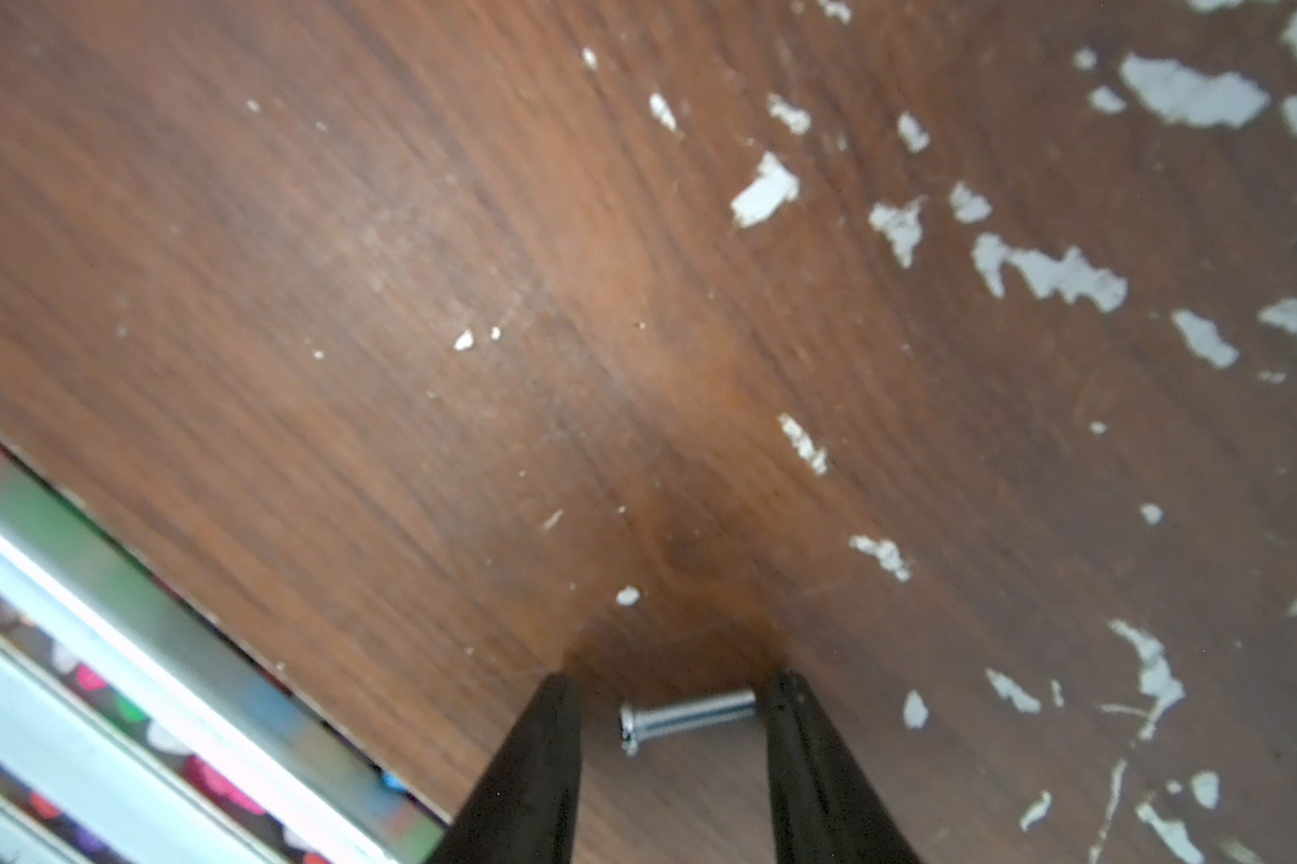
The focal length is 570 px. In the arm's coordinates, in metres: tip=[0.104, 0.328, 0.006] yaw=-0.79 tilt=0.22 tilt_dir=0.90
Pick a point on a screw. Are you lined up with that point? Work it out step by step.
Screw: at (727, 707)
Where the gripper would land: (670, 706)
Offset right in the picture ≈ 0.010 m
Offset up in the picture ≈ 0.000 m
Picture right, in the arm's axes = (cos(yaw), sin(yaw)) = (cos(-0.79), sin(-0.79)) = (0.704, -0.710)
Picture up, in the arm's axes = (-sin(yaw), cos(yaw)) = (0.710, 0.704)
Move = offset right × picture right + offset up × picture up = 0.010 × (0.704, -0.710) + 0.000 × (0.710, 0.704) = (0.007, -0.007) m
Goal = tip + move = (0.104, 0.328) + (0.007, -0.007) = (0.111, 0.321) m
Length of the move = √(0.007² + (-0.007)²) = 0.010 m
Lined up (within 0.02 m)? 0.010 < 0.02, so yes
